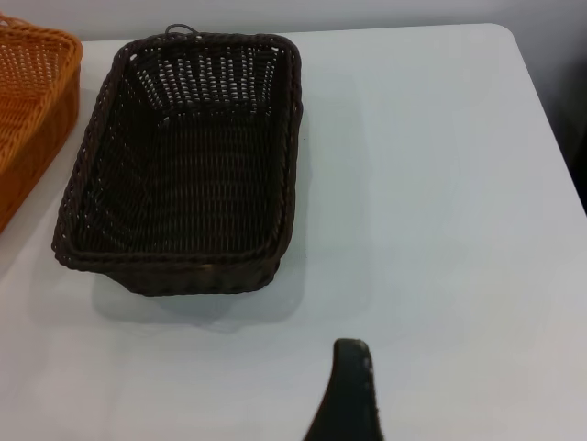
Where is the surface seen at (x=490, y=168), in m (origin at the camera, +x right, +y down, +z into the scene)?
(0.195, -0.055, 0.544)

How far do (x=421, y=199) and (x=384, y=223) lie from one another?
46 millimetres

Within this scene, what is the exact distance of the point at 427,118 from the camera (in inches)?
23.13

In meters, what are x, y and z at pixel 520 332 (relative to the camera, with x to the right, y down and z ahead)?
(0.185, 0.085, 0.449)

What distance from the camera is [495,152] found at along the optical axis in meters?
0.56

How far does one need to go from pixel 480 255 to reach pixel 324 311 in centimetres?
14.7

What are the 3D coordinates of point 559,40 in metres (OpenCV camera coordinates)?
(0.358, -0.244, 0.746)

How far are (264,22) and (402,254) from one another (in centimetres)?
38.3

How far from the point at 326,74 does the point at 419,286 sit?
0.28 metres

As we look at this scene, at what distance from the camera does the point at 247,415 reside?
0.42m

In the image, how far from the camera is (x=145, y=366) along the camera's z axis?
1.452 feet

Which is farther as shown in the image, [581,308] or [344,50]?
[344,50]

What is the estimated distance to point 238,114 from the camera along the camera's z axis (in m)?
0.62

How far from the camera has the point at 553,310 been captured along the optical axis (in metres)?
0.46

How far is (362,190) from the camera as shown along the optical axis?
534mm

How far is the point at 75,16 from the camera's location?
701 millimetres

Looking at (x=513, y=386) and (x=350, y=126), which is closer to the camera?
(x=513, y=386)

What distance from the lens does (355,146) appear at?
56.8 cm

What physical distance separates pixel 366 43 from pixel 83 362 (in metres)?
0.46

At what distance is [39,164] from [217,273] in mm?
258
